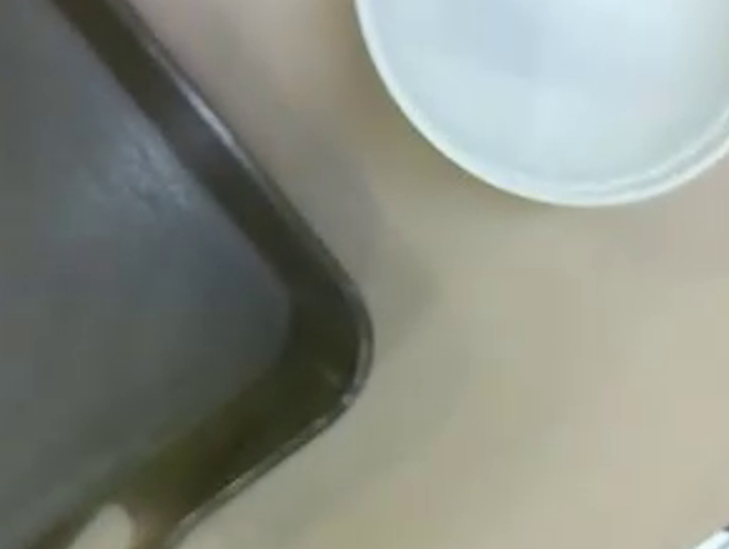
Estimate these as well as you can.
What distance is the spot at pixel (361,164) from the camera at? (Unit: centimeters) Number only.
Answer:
25.8
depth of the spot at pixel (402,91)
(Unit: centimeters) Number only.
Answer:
23.2
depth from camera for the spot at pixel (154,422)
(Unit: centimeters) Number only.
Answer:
27.0
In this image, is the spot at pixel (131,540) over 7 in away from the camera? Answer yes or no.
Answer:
Yes.
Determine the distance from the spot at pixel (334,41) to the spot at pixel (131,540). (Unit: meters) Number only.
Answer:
0.163
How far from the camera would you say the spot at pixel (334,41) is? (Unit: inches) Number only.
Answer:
9.8
